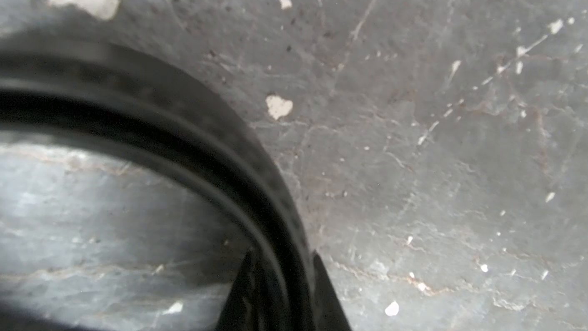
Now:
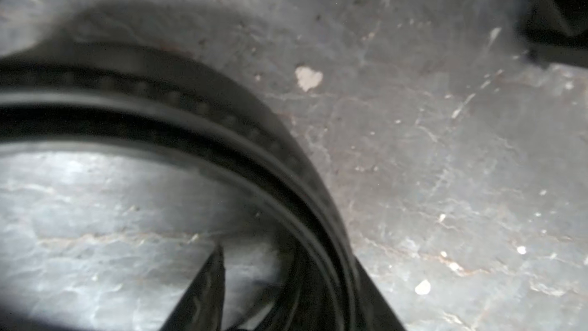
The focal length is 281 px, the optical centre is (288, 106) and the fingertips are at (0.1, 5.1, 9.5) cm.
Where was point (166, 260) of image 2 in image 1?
[128, 293]
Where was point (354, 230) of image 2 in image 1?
[325, 255]
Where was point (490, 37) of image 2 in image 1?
[452, 69]
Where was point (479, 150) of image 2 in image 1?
[443, 175]
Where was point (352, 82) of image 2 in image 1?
[322, 111]
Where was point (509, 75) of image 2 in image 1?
[469, 104]
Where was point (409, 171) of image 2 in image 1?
[378, 195]
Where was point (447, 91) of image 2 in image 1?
[413, 119]
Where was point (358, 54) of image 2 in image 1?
[328, 84]
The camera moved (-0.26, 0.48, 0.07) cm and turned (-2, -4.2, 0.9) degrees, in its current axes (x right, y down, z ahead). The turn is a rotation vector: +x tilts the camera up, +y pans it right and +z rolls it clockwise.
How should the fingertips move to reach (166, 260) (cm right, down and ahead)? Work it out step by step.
In image 1: (128, 293)
Lens distortion: small
With the camera's turn undone = (128, 293) rotated by (2, 4.2, -0.9) degrees = (160, 275)
Parallax in y = 275 - 260 = 15 px
Pixels from centre = 275 - 106 = 169 px
Depth = (focal length * move down - pixels from centre * move ahead) / parallax = (281 * 0.48 - 169 * 0.07) / 15 = (134.88 - 11.83) / 15 = 123.05 / 15 = 8.2 cm
Right of the camera ≈ -3.6 cm
Down from the camera ≈ 4.2 cm
Offset = (right, down, depth) - fingertips = (-3.6, 4.2, 8.2) - (0.1, 5.1, 9.5) = (-3.7, -0.9, -1.3) cm
Between the fingers? maybe
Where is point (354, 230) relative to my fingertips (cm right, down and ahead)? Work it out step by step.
In image 1: (325, 255)
Lens distortion: small, but non-square pixels can throw off triangulation
Depth ≈ 10.4 cm
Right of the camera ≈ 2.5 cm
Down from the camera ≈ 4.3 cm
Offset = (right, down, depth) - fingertips = (2.5, 4.3, 10.4) - (0.1, 5.1, 9.5) = (2.4, -0.8, 0.9) cm
Between the fingers? maybe
